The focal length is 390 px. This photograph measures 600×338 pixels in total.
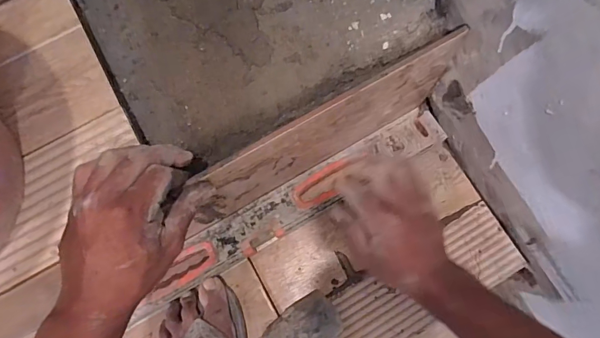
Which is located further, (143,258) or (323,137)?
(323,137)

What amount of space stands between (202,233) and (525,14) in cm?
43.6

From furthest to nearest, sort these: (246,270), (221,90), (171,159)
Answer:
1. (246,270)
2. (221,90)
3. (171,159)

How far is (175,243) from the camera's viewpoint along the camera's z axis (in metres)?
0.327

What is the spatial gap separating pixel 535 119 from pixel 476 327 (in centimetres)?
19.7

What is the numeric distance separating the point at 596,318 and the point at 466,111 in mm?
276

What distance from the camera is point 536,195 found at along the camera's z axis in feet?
1.340

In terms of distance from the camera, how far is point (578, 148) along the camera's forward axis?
316 mm

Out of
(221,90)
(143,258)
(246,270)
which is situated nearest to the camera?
(143,258)

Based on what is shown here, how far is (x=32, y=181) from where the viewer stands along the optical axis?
0.355m

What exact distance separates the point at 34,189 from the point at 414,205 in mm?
357

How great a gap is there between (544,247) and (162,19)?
506 mm

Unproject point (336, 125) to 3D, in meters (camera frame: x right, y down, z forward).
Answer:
(0.040, -0.047, 0.420)

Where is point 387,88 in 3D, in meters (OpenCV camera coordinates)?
(0.090, -0.084, 0.396)

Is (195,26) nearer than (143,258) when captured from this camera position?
No

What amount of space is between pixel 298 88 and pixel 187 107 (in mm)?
113

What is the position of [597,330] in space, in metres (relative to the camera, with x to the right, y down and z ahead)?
(0.345, 0.187, 0.442)

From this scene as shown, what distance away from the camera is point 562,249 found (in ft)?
1.386

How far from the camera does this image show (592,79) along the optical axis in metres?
0.269

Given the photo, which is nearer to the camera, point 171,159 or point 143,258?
point 143,258

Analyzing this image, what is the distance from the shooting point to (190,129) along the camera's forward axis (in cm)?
38.9

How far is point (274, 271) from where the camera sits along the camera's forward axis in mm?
538

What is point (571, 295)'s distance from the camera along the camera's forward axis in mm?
459
